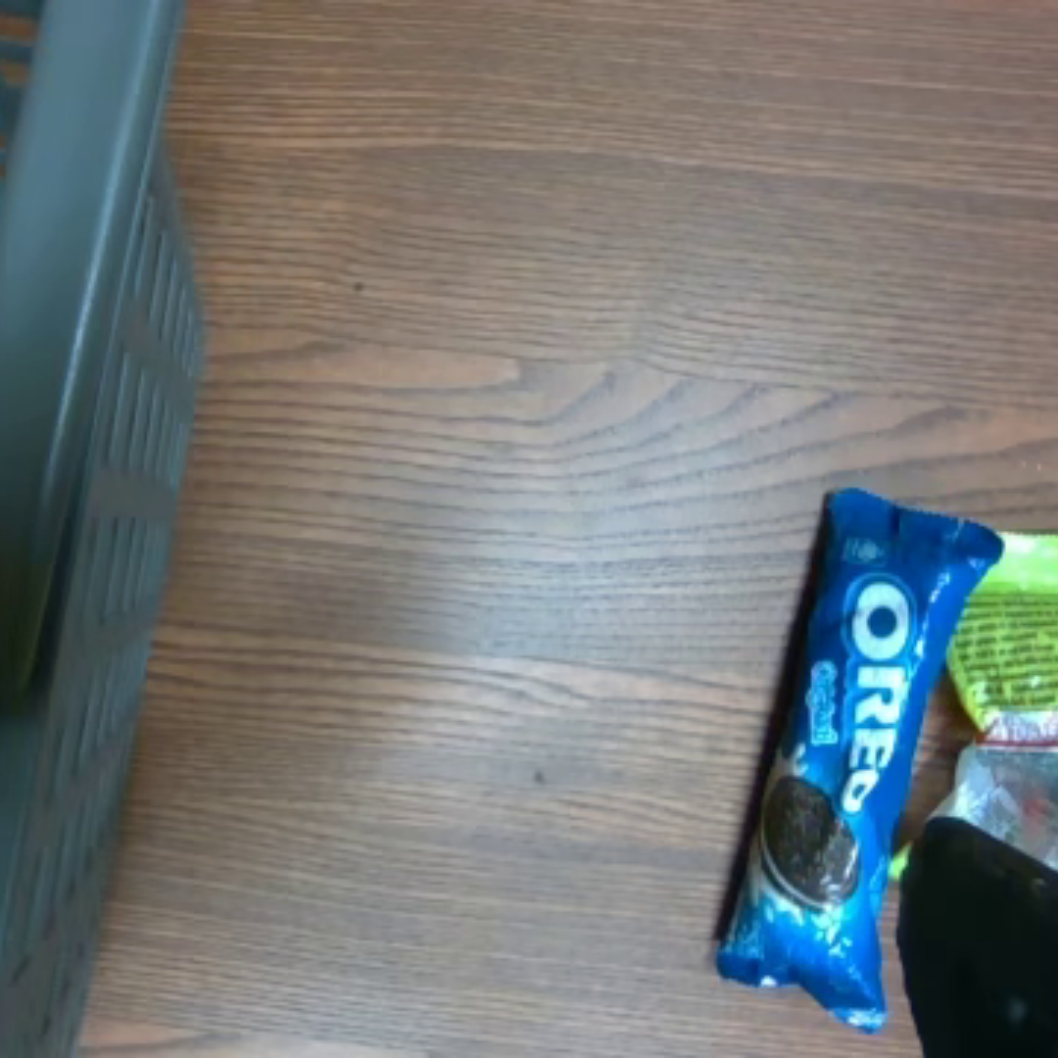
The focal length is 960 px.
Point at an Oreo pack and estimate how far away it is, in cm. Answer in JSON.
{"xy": [906, 556], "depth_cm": 36.4}
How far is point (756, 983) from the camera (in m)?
0.373
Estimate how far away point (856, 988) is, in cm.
35.6
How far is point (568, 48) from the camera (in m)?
0.397
